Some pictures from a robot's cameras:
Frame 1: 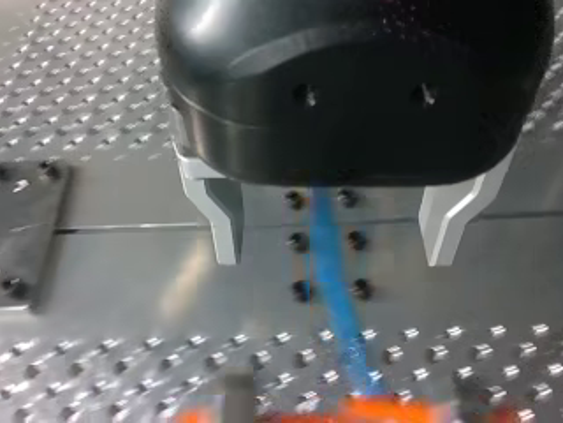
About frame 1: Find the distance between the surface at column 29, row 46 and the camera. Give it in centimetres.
40.2 centimetres.

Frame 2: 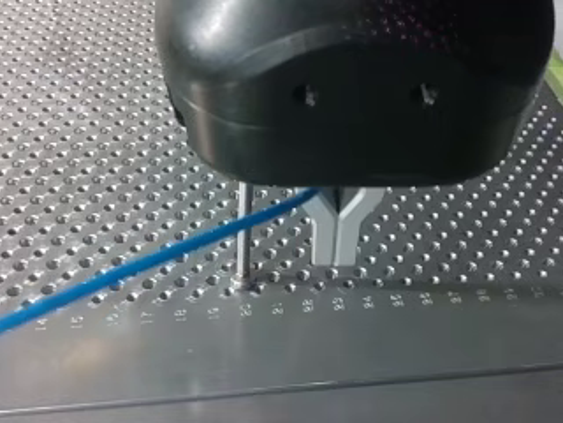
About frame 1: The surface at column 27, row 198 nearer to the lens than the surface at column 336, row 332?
No.

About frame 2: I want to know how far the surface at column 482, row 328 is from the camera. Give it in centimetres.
33.6 centimetres.

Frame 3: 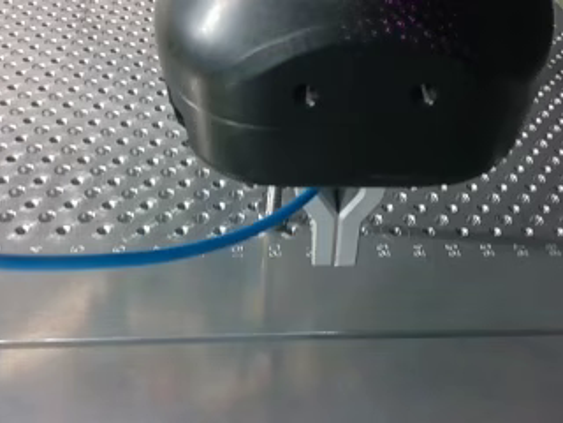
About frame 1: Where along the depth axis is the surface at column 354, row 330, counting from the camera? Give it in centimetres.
24.9 centimetres.

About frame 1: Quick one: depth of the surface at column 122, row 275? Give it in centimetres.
27.2 centimetres.

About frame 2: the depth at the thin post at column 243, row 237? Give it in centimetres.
32.0 centimetres.

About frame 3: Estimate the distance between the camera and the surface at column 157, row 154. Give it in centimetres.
33.5 centimetres.

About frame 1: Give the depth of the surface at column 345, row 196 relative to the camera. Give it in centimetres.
30.0 centimetres.

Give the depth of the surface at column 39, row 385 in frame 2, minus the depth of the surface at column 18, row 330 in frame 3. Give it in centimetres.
5.5 centimetres.

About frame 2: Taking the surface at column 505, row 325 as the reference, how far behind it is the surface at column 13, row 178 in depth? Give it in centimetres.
6.2 centimetres.

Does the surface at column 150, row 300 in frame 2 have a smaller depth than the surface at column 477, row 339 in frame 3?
No.

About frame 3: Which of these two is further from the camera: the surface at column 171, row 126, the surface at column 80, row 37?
The surface at column 80, row 37.

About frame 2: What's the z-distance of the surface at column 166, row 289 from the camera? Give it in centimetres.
34.0 centimetres.

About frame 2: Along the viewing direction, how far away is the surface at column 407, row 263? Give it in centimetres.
37.0 centimetres.

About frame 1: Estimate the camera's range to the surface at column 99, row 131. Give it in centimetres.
34.5 centimetres.

